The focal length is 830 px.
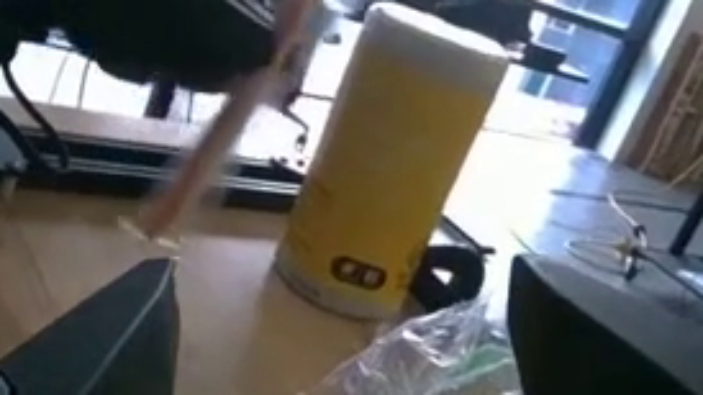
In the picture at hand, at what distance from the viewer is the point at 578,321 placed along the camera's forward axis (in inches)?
3.53

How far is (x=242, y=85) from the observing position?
12.00 inches

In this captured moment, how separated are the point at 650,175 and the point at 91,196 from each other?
16.168 feet

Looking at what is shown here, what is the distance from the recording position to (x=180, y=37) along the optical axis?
30.1 cm

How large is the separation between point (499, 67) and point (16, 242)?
343mm

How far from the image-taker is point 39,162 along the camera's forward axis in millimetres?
597

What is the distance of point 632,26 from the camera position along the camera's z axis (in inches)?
203.01

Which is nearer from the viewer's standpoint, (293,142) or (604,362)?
(604,362)

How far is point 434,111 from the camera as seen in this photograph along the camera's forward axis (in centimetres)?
56.3

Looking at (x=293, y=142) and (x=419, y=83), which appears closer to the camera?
(x=419, y=83)

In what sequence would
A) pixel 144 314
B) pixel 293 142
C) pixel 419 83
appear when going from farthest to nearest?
pixel 293 142 > pixel 419 83 > pixel 144 314

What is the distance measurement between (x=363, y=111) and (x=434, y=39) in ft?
0.226

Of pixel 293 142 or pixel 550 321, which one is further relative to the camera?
pixel 293 142

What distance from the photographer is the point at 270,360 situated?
0.525 meters

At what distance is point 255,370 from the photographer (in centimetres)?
50.6

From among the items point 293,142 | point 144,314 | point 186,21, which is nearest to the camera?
point 144,314

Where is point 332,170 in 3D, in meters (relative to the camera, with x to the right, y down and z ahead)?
(-0.015, -0.020, 0.592)

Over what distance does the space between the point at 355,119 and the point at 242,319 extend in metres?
0.156

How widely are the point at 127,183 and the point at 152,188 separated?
0.024m

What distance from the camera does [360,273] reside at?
599mm

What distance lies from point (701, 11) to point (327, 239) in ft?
16.375

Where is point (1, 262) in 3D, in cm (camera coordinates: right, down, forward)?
(-21.7, 4.0, 50.0)

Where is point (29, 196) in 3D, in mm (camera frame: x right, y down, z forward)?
(-235, -1, 587)
